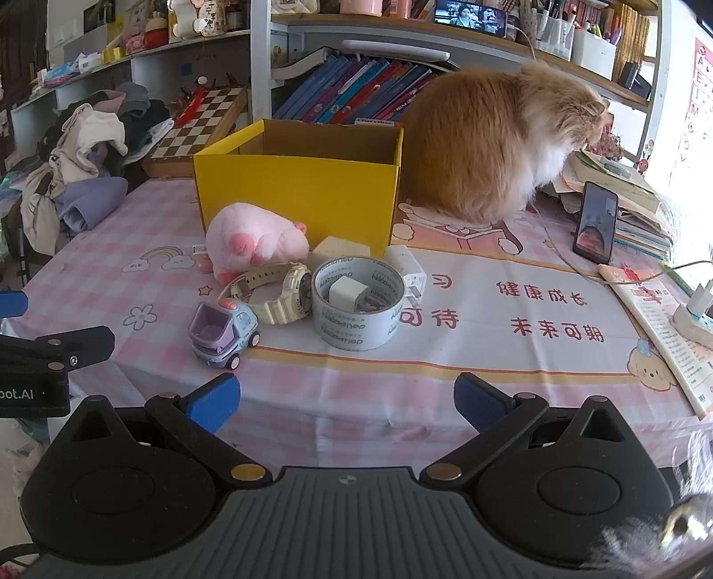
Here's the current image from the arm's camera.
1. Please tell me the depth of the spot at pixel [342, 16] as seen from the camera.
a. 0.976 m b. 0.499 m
b. 0.499 m
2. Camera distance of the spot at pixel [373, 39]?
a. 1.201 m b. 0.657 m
b. 0.657 m
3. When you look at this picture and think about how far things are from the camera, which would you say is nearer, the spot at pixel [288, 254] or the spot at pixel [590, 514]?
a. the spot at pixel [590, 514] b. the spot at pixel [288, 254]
a. the spot at pixel [590, 514]
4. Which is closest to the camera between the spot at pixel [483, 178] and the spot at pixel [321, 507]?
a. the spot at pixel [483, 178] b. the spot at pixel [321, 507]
b. the spot at pixel [321, 507]
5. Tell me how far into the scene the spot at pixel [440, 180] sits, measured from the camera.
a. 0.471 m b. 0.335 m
a. 0.471 m
